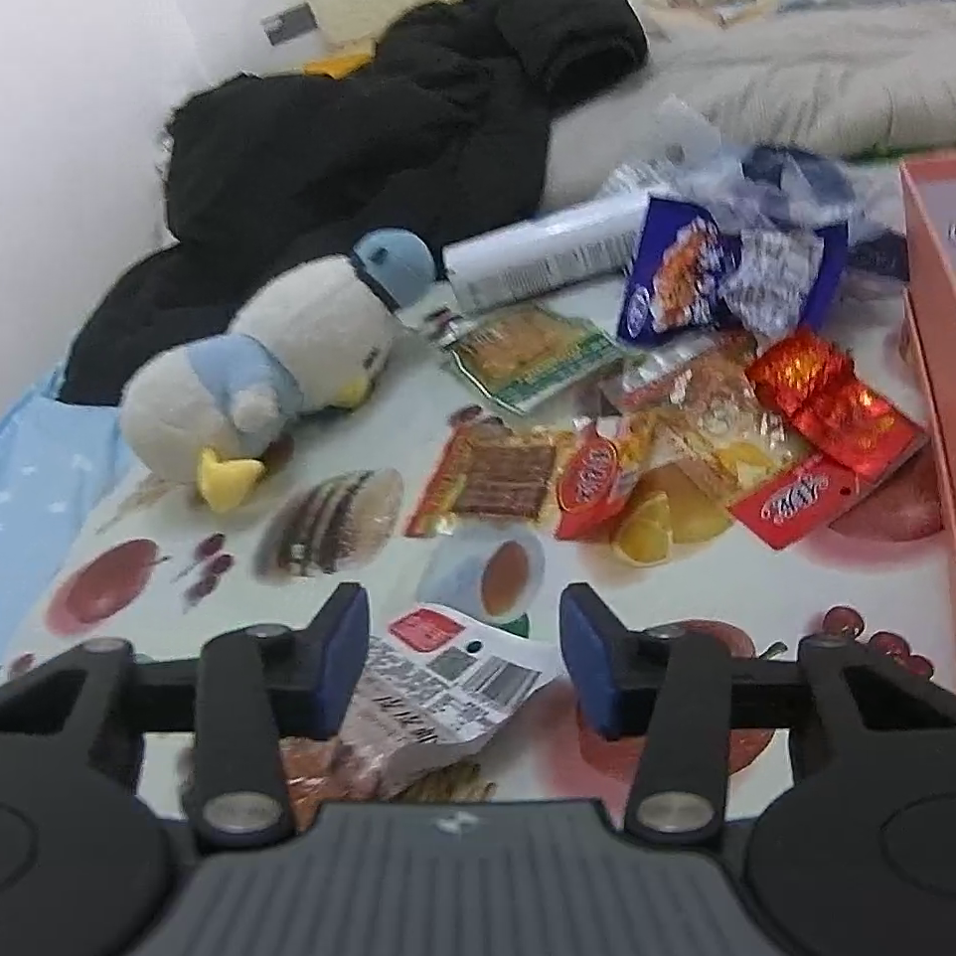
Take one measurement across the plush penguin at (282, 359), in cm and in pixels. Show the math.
Real size ≈ 26.0 cm
Opposite edges: (150, 469), (423, 243)
Size in pixels = √((423 - 150)² + (469 - 243)²) = 354 px
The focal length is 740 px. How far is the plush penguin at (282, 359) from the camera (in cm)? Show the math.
Depth = focal length · real size / size in pixels = 740 · 26.0 / 354 = 54.4 cm
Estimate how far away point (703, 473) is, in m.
0.376
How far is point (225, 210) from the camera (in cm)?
71.8
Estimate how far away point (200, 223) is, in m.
0.729
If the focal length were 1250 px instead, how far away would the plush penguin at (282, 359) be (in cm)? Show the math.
Depth = focal length · real size / size in pixels = 1250 · 26.0 / 354 = 91.8 cm
